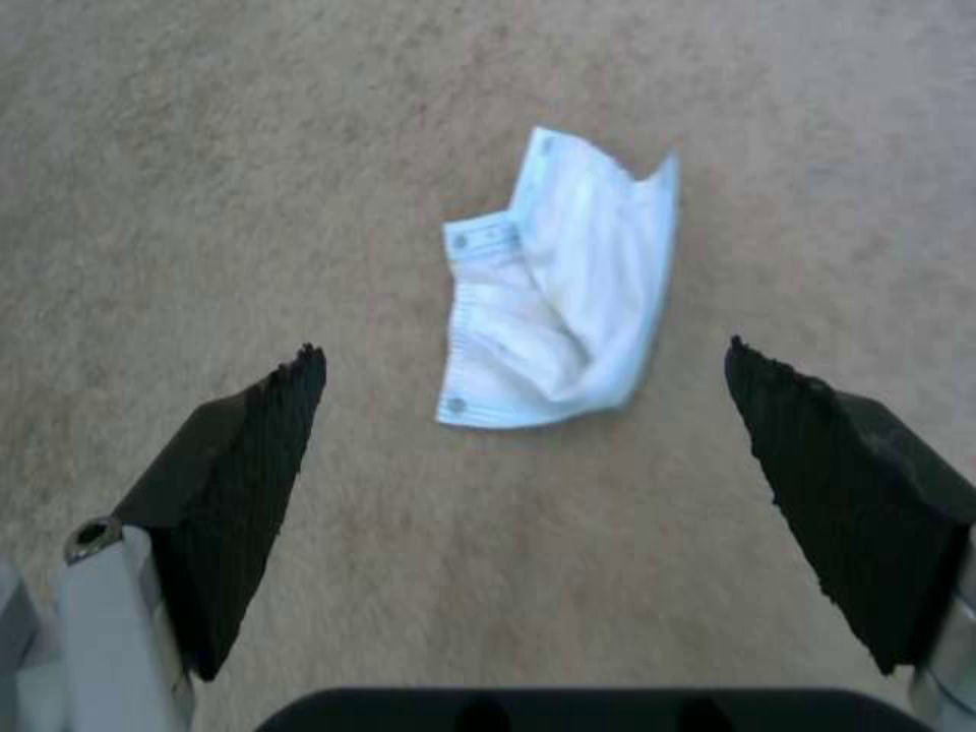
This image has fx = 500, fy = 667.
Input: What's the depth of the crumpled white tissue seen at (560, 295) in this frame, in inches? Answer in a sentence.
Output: The distance from the camera to the crumpled white tissue seen at (560, 295) is 8.8 inches.
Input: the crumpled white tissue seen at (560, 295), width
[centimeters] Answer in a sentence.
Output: The breadth of the crumpled white tissue seen at (560, 295) is about 9.8 centimeters.
